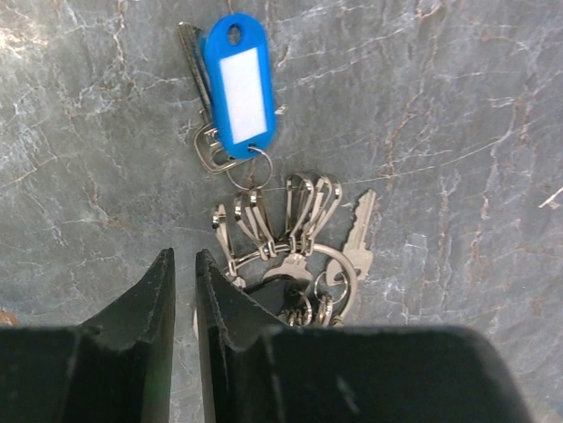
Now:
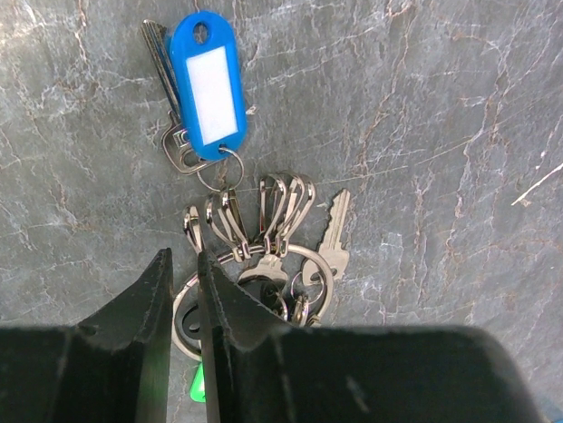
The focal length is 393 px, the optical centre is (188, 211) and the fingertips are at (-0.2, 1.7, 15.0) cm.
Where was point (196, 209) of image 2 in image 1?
[224, 207]
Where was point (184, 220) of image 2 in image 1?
[213, 217]
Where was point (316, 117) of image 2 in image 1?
[344, 117]
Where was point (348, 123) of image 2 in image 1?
[375, 124]
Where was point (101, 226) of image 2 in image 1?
[131, 223]
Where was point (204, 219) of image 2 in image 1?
[231, 217]
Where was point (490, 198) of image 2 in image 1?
[518, 200]
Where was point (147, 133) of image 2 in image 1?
[178, 132]
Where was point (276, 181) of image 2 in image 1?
[304, 180]
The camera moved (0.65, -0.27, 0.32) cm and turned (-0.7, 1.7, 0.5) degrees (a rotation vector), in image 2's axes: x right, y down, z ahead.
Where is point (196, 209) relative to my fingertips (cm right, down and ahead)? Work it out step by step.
In image 1: (224, 207)
Lens distortion: small
Corrected for the turn = (224, 207) rotated by (0.7, -1.7, -0.5) degrees = (212, 202)
Disparity in x = 212 − 196 = 16 px
Pixels from centre = 212 − 188 = 24 px
Depth = (focal length × move right − pixels from centre × move ahead) ÷ disparity = (393 × 0.65 − 24 × 0.32) ÷ 16 = (255.45 − 7.68) ÷ 16 = 247.77 ÷ 16 = 15.5 cm
Right of the camera = (x − centre x) × depth ÷ focal length = (196 − 188) × 15.5 ÷ 393 = 0.3 cm
Down from the camera = (y − centre y) × depth ÷ focal length = (209 − 211) × 15.5 ÷ 393 = -0.1 cm
Offset = (right, down, depth) − fingertips = (0.3, -0.1, 15.5) − (-0.2, 1.7, 15.0) = (0.5, -1.8, 0.5) cm
Between the fingers? no
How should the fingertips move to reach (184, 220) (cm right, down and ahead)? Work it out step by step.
In image 1: (213, 217)
Lens distortion: small
Corrected for the turn = (213, 217) rotated by (0.7, -1.7, -0.5) degrees = (201, 212)
Disparity in x = 201 − 184 = 17 px
Pixels from centre = 201 − 188 = 13 px
Depth = (focal length × move right − pixels from centre × move ahead) ÷ disparity = (393 × 0.65 − 13 × 0.32) ÷ 17 = (255.45 − 4.16) ÷ 17 = 251.29 ÷ 17 = 14.8 cm
Right of the camera = (x − centre x) × depth ÷ focal length = (184 − 188) × 14.8 ÷ 393 = -0.2 cm
Down from the camera = (y − centre y) × depth ÷ focal length = (220 − 211) × 14.8 ÷ 393 = 0.3 cm
Offset = (right, down, depth) − fingertips = (-0.2, 0.3, 14.8) − (-0.2, 1.7, 15.0) = (0.0, -1.4, -0.2) cm
Between the fingers? maybe
